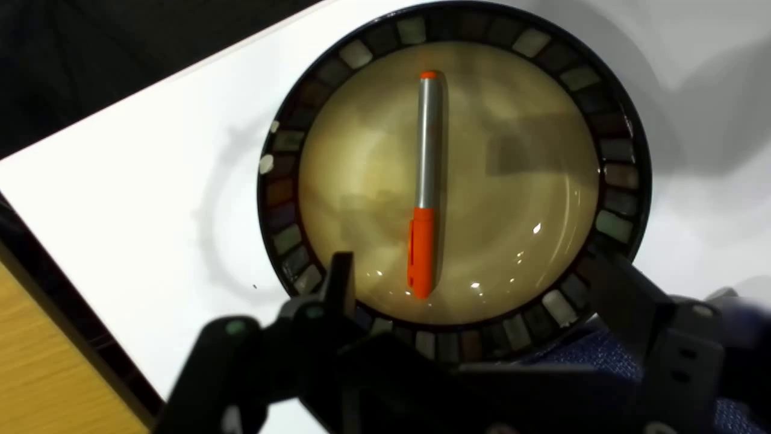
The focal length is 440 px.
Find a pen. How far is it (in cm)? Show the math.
Position in the image: (424, 174)
Edges: (419, 297), (431, 71)
Span in pixels = sqrt((431 - 419)^2 + (297 - 71)^2) = 226 px
Real span ≈ 13.9 cm
Distance from the camera = focal length * real span / span in pixels = 440 * 13.9 / 226 = 27.1 cm
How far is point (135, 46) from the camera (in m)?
0.891
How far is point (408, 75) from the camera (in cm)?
23.9
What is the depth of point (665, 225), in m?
0.297
